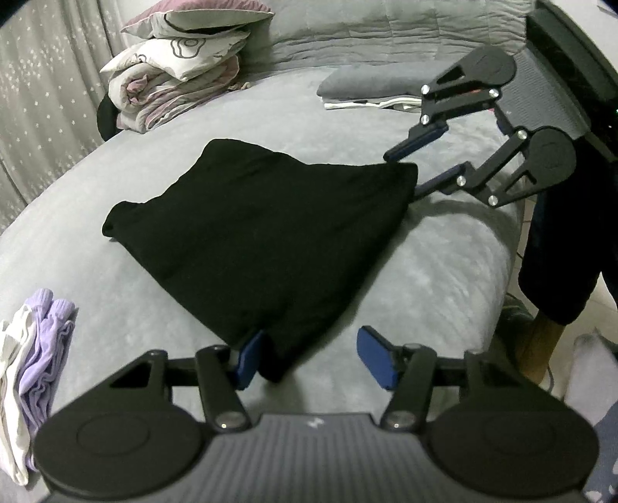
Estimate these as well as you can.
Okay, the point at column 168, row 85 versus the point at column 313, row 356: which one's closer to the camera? The point at column 313, row 356.
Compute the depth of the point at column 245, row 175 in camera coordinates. 27.3 cm.
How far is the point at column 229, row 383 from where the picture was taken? 7.8 cm.
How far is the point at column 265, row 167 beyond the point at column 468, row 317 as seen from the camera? 11.7 cm.
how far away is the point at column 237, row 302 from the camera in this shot 17.5 cm.
